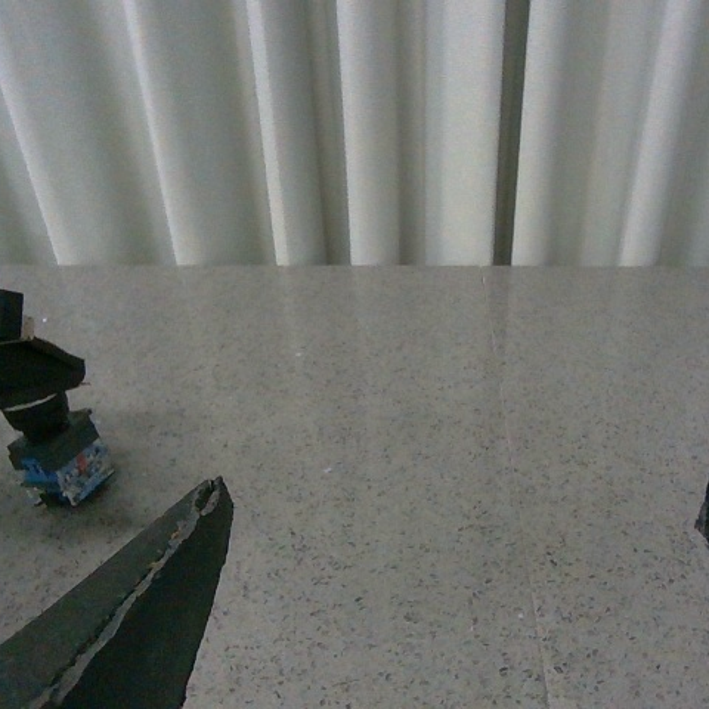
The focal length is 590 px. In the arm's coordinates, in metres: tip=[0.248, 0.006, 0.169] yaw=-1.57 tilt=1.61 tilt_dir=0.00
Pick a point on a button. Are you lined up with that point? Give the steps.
Button: pixel (59, 457)
Spot straight below the gripper: below the picture
Offset right in the picture ~ -0.181 m
Offset up in the picture ~ 0.156 m
Picture right, in the arm's axes = (cos(yaw), sin(yaw)) = (cos(-1.57), sin(-1.57)) = (0.001, -1.000)
Picture up, in the arm's axes = (-sin(yaw), cos(yaw)) = (1.000, 0.001)
Move = offset right * picture right + offset up * picture up = -0.181 * (0.001, -1.000) + 0.156 * (1.000, 0.001) = (0.156, 0.181) m
New position = tip + move = (0.248, 0.006) + (0.156, 0.181) = (0.404, 0.187) m
Distance to move = sqrt(0.156**2 + 0.181**2) = 0.239 m
Lined up (within 0.02 m)? 0.239 >= 0.02, so no
